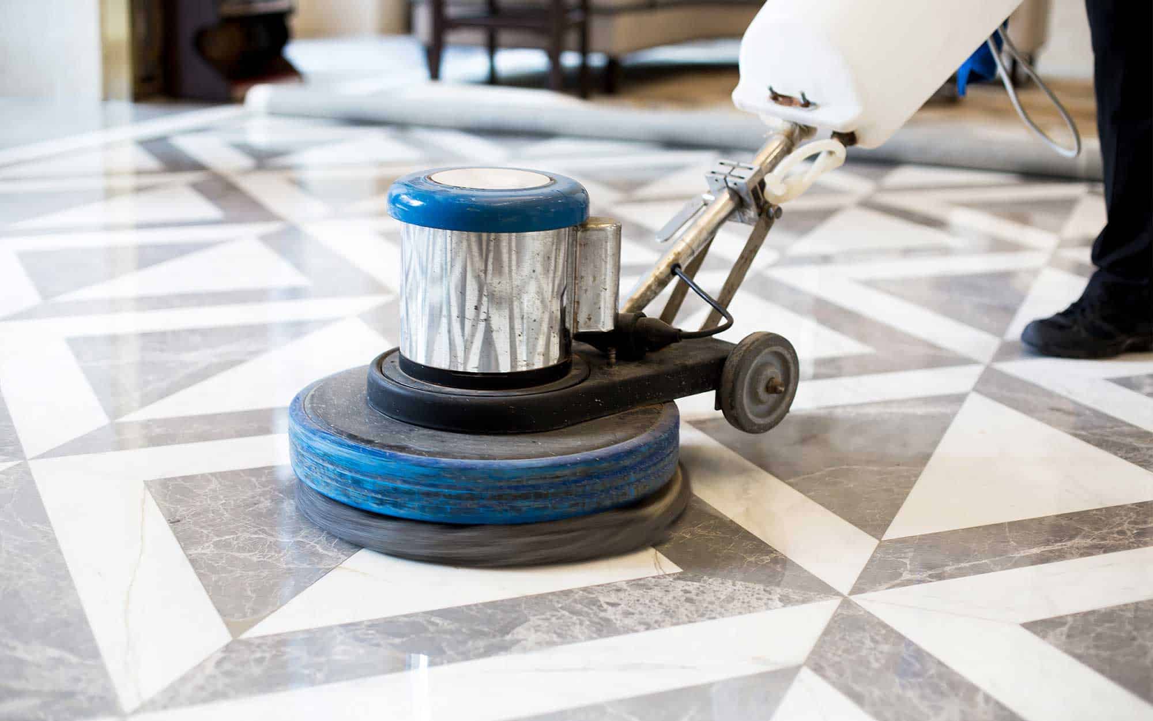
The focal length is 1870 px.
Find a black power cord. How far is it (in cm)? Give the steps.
Location: (708, 301)
Edge pixels: (679, 264), (716, 333)
Apparent span = sqrt((716 - 679)^2 + (333 - 264)^2) = 78 px
Real span: about 9.5 cm
Distance = focal length * real span / apparent span = 1870 * 9.5 / 78 = 227.8 cm
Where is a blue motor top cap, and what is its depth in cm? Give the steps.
Location: (488, 199)
Edge pixels: (388, 197), (587, 202)
Apparent span = sqrt((587 - 388)^2 + (202 - 197)^2) = 199 px
Real span: about 21.4 cm
Distance = focal length * real span / apparent span = 1870 * 21.4 / 199 = 201.1 cm
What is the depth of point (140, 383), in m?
2.550
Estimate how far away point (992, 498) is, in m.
2.258
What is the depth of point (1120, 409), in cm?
259.0
